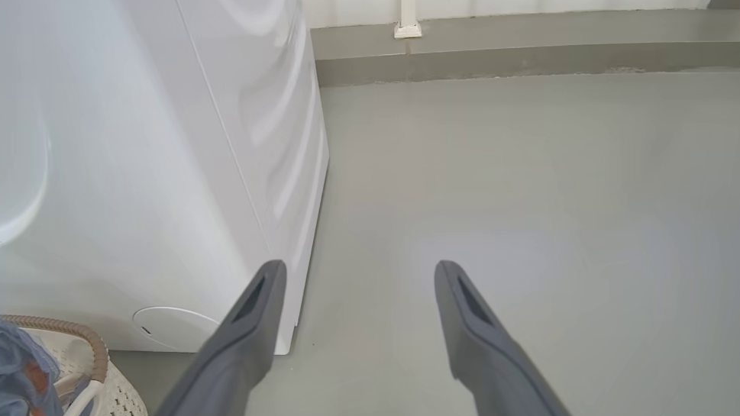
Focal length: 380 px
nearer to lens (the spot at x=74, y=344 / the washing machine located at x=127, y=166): The washing machine located at x=127, y=166
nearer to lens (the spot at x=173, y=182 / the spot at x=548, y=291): The spot at x=173, y=182
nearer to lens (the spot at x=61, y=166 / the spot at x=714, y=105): The spot at x=61, y=166
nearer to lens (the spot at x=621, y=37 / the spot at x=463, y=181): The spot at x=463, y=181
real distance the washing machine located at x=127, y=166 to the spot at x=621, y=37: 107.9 cm
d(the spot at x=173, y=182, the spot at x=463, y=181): 52.1 cm
